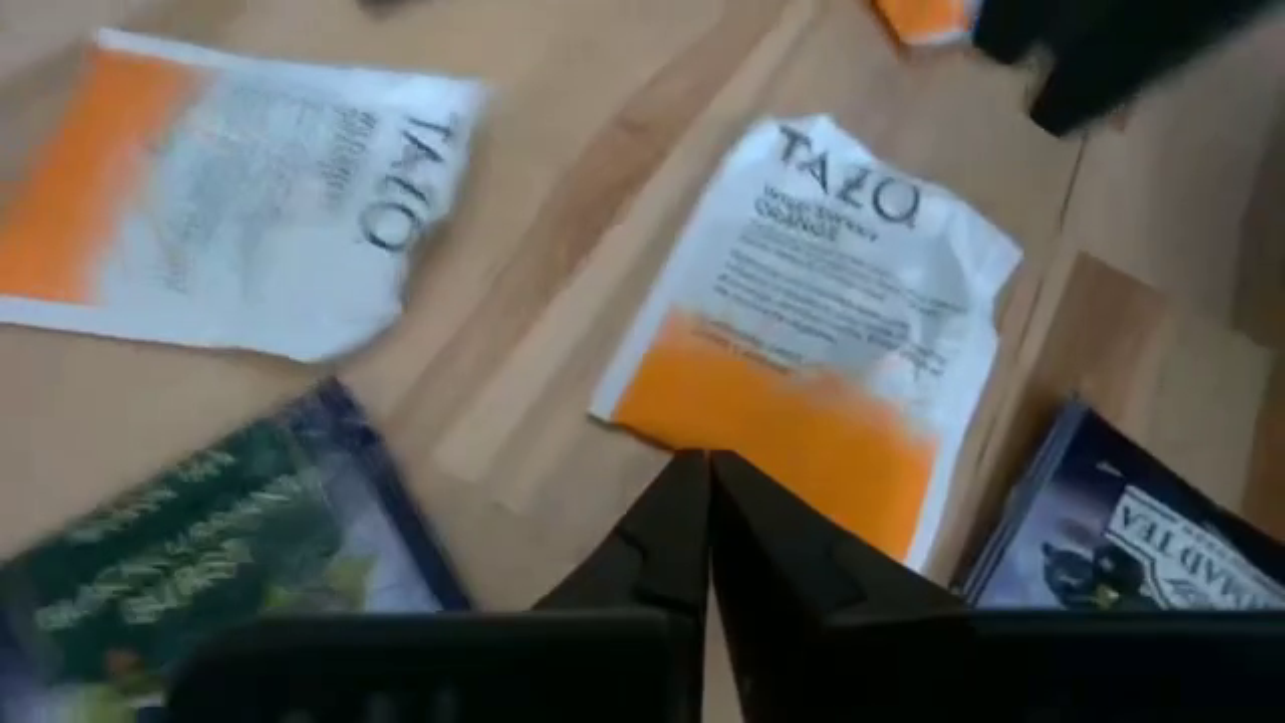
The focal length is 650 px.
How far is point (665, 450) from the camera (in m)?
0.117
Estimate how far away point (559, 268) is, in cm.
12.9
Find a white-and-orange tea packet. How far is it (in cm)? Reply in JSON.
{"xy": [233, 197], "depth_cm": 12.2}
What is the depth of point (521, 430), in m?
0.116
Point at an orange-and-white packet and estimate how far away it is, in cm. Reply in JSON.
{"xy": [806, 358], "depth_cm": 12.6}
